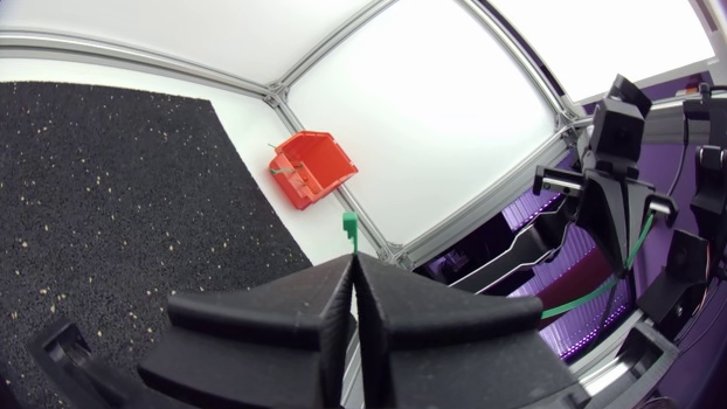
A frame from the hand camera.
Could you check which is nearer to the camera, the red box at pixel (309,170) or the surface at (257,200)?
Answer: the surface at (257,200)
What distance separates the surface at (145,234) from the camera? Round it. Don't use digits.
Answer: twenty-four centimetres
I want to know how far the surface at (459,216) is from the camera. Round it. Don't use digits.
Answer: seventy-seven centimetres
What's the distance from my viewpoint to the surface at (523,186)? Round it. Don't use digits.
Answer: seventy-one centimetres
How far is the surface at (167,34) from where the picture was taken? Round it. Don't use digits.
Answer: thirty-six centimetres
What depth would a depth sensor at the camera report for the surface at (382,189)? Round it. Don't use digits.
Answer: eighty-five centimetres
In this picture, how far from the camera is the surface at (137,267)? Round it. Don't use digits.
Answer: twenty-one centimetres
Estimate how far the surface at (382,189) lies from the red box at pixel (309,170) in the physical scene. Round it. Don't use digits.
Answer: twenty-five centimetres
